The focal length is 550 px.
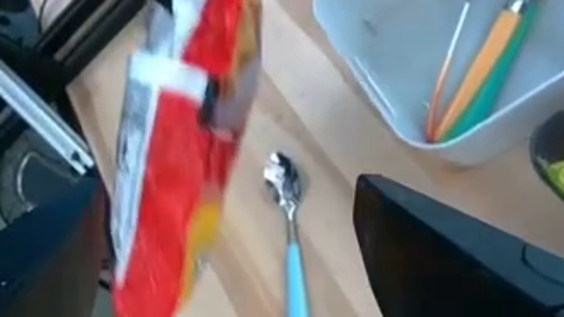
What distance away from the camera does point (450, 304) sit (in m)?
0.082

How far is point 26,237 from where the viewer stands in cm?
7.5

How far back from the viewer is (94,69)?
1.849 ft

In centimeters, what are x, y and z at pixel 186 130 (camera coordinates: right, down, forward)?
(-2.3, -0.7, 13.3)

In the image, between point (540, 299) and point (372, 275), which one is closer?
point (540, 299)

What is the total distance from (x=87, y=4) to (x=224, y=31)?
1.648 feet

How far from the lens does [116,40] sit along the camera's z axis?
0.557 metres

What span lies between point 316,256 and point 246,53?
28.5 centimetres

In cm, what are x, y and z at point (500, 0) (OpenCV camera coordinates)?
(14.0, -10.4, 38.2)

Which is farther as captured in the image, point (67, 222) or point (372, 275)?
point (372, 275)

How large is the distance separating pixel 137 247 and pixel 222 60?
50 millimetres

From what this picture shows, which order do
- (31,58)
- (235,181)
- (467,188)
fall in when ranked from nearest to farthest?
(467,188) → (235,181) → (31,58)

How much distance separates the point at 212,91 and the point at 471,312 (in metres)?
0.076

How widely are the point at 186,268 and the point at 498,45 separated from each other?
294mm

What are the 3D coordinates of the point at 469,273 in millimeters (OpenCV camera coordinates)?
(23, 14, 77)

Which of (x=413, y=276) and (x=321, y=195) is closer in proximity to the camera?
(x=413, y=276)

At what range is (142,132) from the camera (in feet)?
0.439

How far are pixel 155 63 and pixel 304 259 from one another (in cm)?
29.1

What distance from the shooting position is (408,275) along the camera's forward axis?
0.302 feet

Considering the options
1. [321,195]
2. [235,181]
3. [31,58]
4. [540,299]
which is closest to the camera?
[540,299]

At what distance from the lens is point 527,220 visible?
0.351 metres

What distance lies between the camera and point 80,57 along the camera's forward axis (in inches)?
22.17

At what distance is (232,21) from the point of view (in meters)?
0.128
